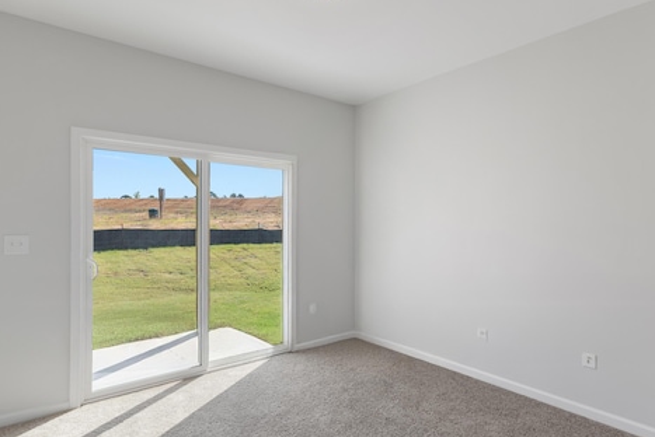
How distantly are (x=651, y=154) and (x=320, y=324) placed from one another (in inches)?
131

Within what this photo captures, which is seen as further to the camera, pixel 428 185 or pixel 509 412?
pixel 428 185

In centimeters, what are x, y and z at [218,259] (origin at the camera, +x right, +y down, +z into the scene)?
(-103, 40, 374)

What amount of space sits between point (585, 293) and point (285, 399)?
2366mm

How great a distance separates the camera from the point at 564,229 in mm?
2791

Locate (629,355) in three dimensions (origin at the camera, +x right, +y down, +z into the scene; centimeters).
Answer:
(200, 91, 245)

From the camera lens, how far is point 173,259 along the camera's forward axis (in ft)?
11.5

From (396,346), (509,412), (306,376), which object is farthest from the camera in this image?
(396,346)

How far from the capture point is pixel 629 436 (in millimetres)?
2381

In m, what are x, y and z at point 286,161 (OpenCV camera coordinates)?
(-0.42, -0.60, 4.15)

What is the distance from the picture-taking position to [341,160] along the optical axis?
15.0 ft

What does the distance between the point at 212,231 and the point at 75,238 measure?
107 centimetres

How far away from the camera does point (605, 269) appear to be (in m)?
2.57

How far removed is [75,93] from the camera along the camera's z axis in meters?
3.00

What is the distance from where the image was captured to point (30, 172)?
2.83m

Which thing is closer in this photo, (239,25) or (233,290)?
(239,25)

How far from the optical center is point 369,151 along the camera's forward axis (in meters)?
4.49

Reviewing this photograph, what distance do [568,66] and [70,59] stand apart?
366cm

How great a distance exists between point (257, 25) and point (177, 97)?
1.04m

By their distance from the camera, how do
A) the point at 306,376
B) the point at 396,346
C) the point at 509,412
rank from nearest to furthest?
1. the point at 509,412
2. the point at 306,376
3. the point at 396,346

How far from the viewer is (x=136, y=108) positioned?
3.25 m

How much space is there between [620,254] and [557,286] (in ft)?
1.60

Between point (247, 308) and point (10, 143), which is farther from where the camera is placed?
point (247, 308)
